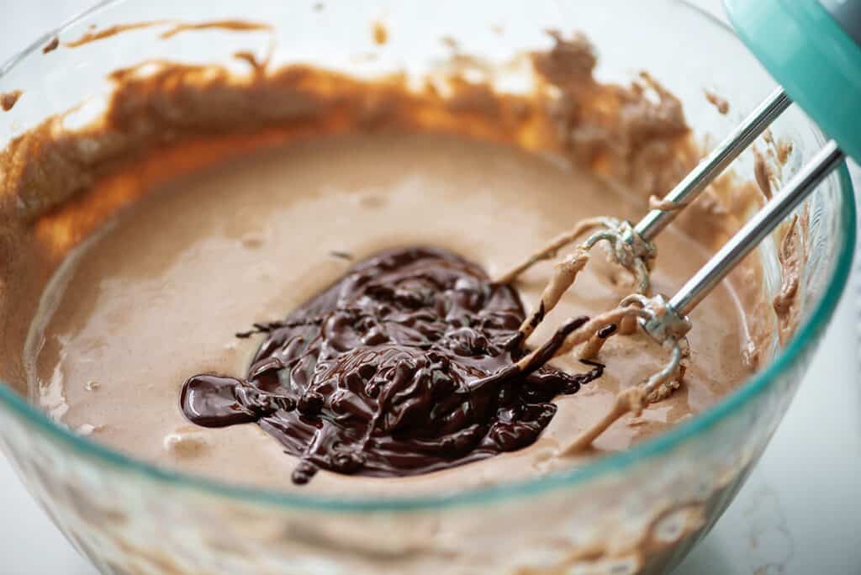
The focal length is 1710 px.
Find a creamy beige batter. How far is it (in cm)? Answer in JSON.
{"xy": [299, 220], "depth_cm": 53.5}
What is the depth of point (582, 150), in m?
0.557
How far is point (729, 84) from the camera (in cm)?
50.7
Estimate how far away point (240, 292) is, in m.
0.504
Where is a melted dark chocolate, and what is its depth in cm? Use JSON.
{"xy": [394, 371], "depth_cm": 44.7}
